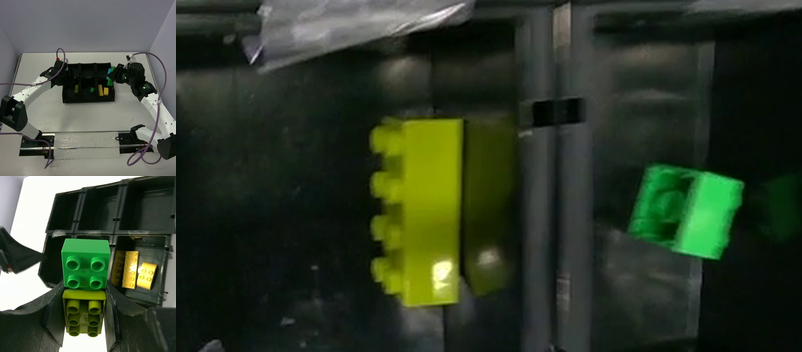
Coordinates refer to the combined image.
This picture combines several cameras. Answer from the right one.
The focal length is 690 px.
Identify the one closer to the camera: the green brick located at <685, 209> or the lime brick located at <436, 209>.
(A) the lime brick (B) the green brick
(A) the lime brick
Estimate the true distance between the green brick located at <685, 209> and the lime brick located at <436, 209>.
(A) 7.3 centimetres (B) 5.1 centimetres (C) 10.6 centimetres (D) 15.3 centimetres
(C) 10.6 centimetres
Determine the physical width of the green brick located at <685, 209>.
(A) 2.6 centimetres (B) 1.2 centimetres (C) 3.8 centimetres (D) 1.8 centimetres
(C) 3.8 centimetres
